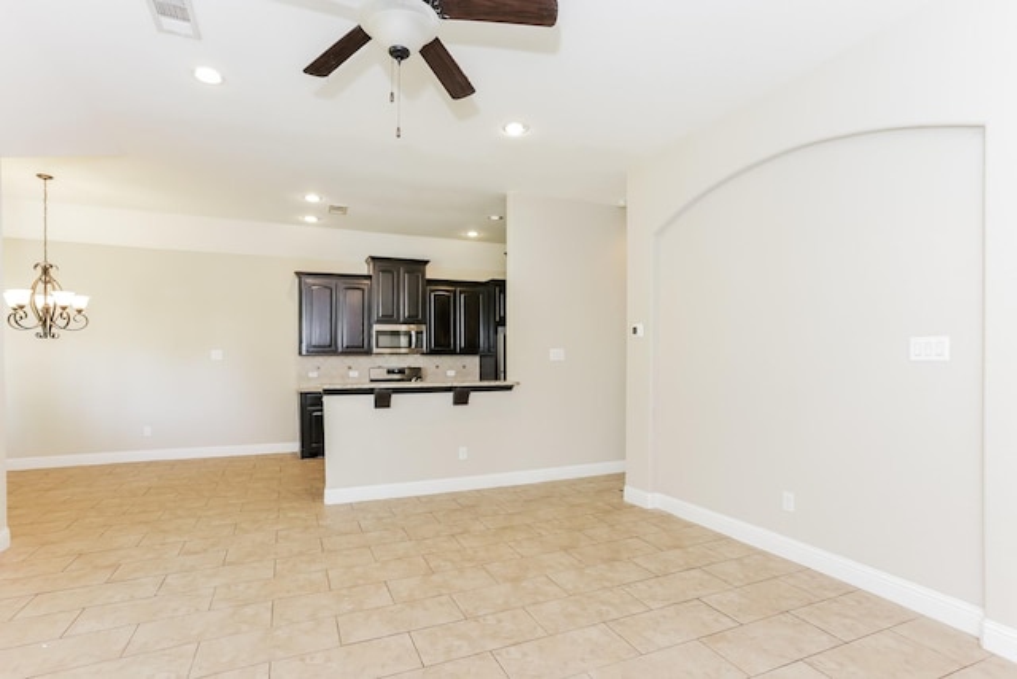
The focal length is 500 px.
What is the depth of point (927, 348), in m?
2.43
